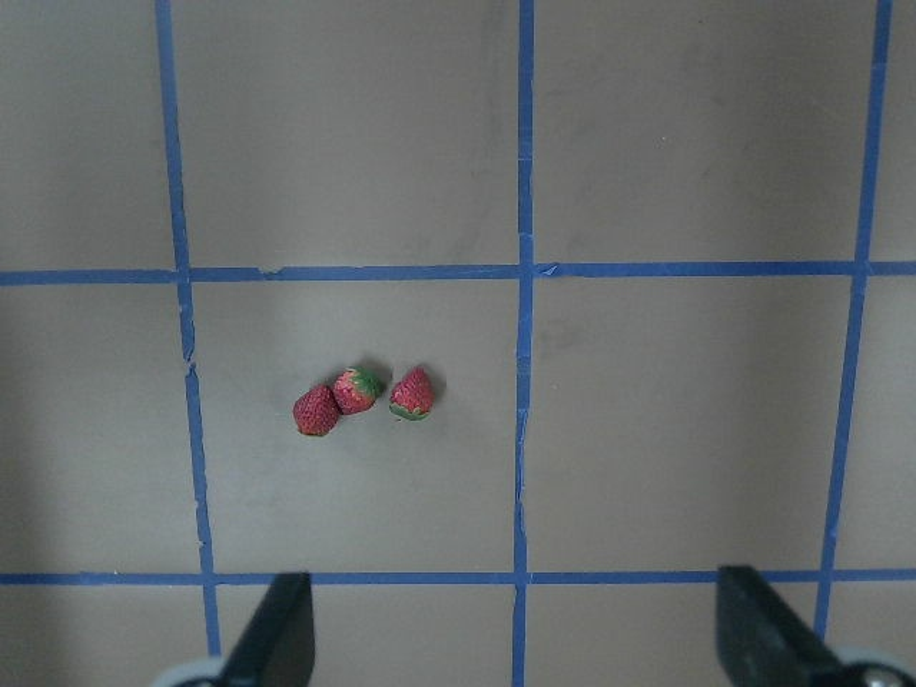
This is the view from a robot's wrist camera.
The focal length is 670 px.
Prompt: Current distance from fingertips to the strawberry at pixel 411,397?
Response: About 30.4cm.

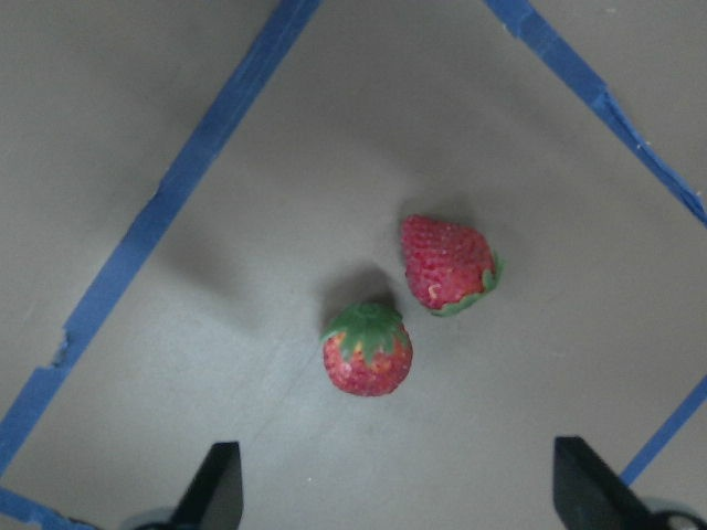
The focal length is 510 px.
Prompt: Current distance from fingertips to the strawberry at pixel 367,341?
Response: About 3.5cm.

